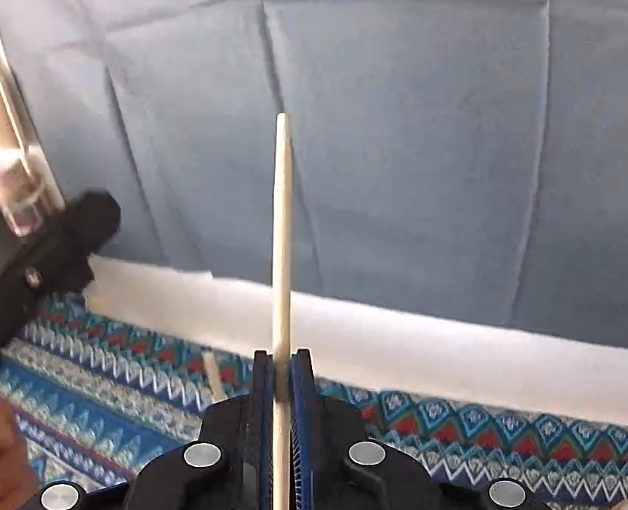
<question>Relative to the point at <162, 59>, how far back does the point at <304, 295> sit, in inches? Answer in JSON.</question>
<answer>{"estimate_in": 5.1}</answer>
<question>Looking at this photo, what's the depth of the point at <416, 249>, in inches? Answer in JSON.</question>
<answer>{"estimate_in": 15.9}</answer>
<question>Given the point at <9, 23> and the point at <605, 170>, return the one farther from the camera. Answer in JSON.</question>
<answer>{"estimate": "point at <9, 23>"}</answer>
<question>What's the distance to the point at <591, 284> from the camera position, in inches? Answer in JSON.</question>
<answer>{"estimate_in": 13.8}</answer>
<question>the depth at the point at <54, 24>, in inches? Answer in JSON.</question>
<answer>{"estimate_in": 15.3}</answer>
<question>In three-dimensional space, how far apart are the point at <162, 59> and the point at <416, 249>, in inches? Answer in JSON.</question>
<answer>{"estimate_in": 11.3}</answer>
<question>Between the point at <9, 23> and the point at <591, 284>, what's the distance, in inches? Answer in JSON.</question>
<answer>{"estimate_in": 26.7}</answer>
